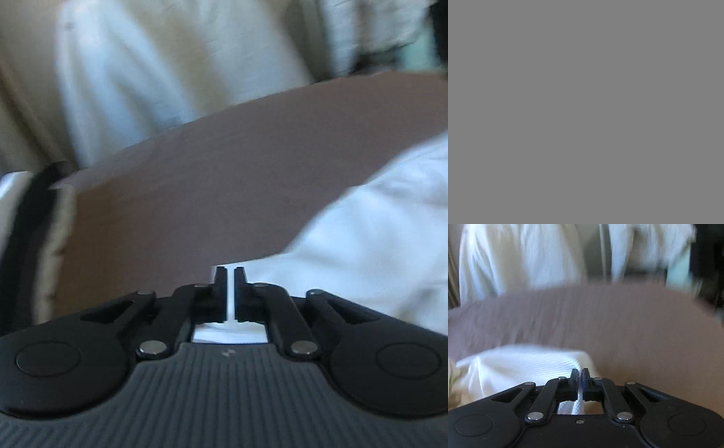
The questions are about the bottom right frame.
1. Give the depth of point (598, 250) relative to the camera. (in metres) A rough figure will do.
I'd say 0.82 m.
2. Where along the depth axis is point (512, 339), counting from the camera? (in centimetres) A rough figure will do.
Maybe 30 cm.
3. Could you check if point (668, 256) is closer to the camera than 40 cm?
No
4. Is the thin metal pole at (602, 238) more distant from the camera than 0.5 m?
Yes
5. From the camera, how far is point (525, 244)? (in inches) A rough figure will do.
About 25 in from the camera.
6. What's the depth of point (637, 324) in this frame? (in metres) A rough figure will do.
Roughly 0.30 m.
